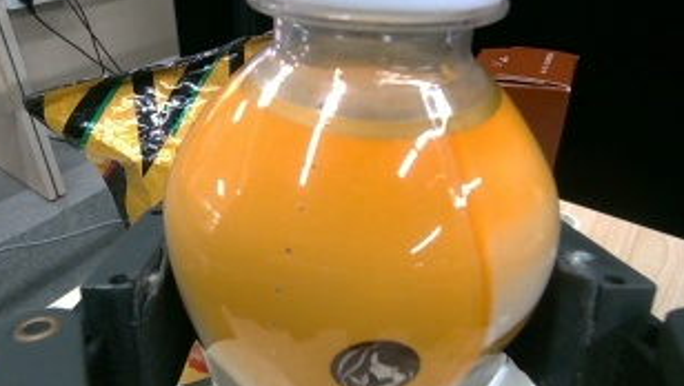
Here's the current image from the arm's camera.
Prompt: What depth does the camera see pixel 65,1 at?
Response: approx. 4.2 feet

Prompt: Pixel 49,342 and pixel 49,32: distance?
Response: approx. 5.1 feet

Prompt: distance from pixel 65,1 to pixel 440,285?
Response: approx. 5.1 feet

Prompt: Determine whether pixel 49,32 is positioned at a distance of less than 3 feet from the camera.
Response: no

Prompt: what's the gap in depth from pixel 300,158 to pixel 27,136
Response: approx. 4.3 feet

